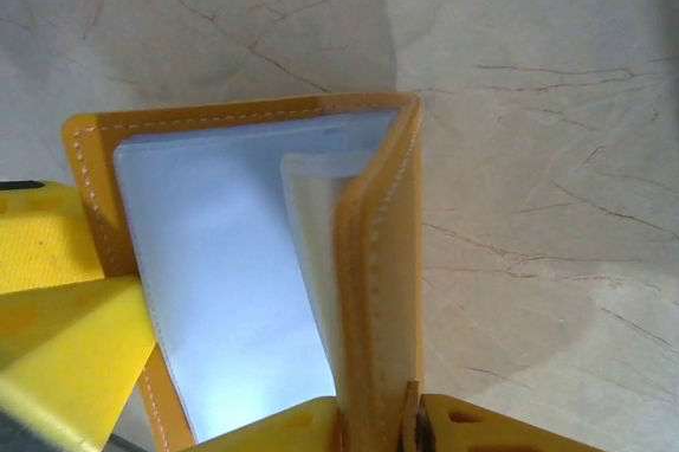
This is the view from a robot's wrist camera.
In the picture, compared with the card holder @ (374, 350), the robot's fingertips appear lower.
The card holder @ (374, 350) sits 3.0 centimeters from the gripper's fingertips.
